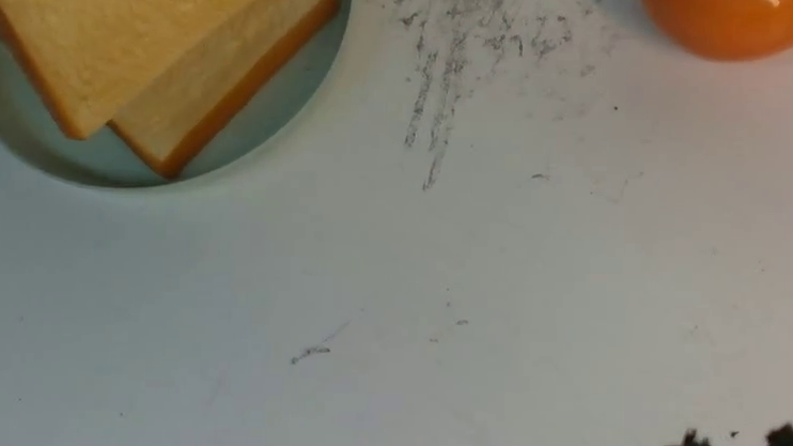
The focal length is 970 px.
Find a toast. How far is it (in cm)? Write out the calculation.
Location: (169, 122)
Endpoints: (204, 41), (256, 92)
Span in pixels = √((256 − 204)² + (92 − 41)²) = 73 px
Real span ≈ 3.2 cm
Distance from the camera = focal length × real span / span in pixels = 970 × 3.2 / 73 = 42.5 cm
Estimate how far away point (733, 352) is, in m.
0.373
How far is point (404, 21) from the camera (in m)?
0.449
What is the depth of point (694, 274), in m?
0.385
